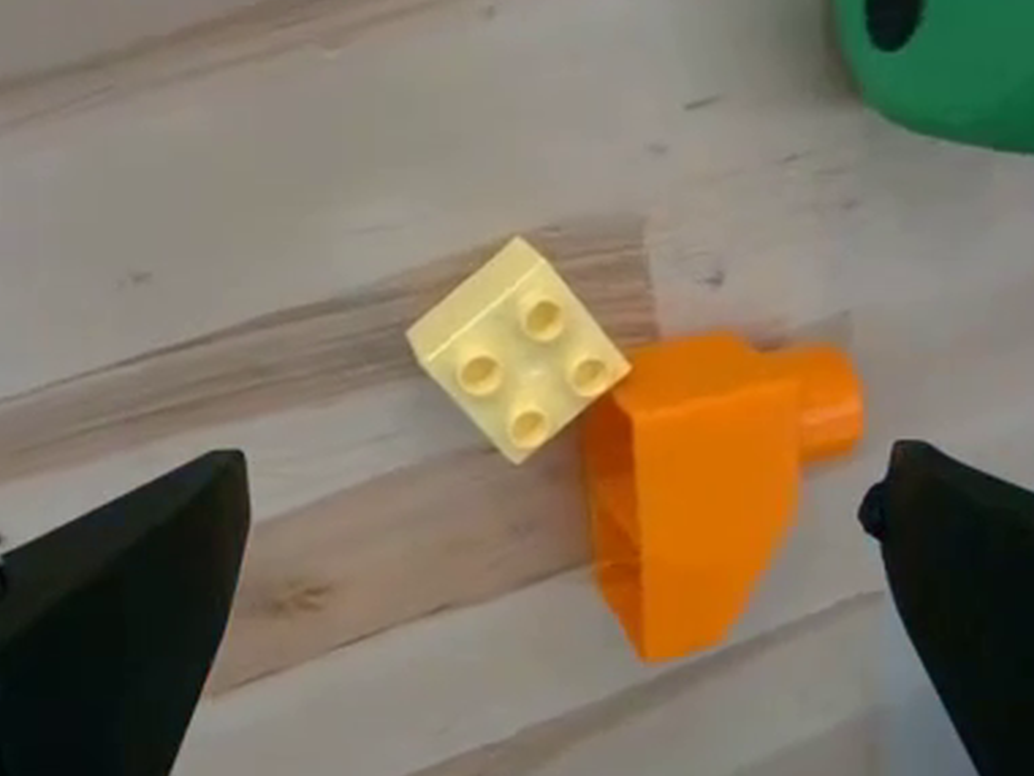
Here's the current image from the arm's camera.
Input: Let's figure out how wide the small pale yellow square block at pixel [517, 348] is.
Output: about 3.1 cm
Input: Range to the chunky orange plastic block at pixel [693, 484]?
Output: about 17.7 cm
